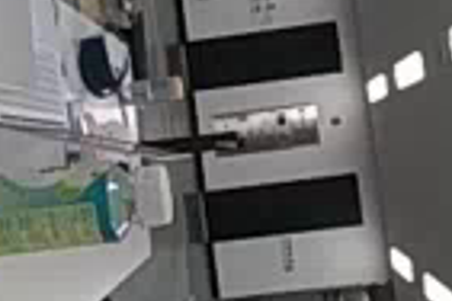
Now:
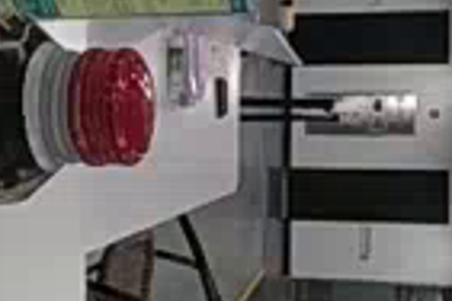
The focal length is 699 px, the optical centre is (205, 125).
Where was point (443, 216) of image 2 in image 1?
[357, 217]
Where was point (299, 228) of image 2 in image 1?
[222, 250]
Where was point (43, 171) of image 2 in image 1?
out of view
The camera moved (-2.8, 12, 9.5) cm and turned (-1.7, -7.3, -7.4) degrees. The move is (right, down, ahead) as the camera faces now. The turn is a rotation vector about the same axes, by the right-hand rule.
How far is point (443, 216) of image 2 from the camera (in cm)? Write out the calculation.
Same point in image 1: (357, 217)
Lens distortion: small
With the camera's turn undone = (357, 217) rotated by (1.7, 7.3, 7.4) degrees = (440, 224)
Shift in y = 224 - 216 = 8 px, too small to triangulate
Depth ~ 827.7 cm
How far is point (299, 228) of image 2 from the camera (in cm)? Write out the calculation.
Same point in image 1: (222, 250)
Lens distortion: small
With the camera's turn undone = (222, 250) rotated by (1.7, 7.3, 7.4) degrees = (296, 237)
Shift in y = 237 - 228 = 9 px, too small to triangulate
Depth ~ 863.3 cm
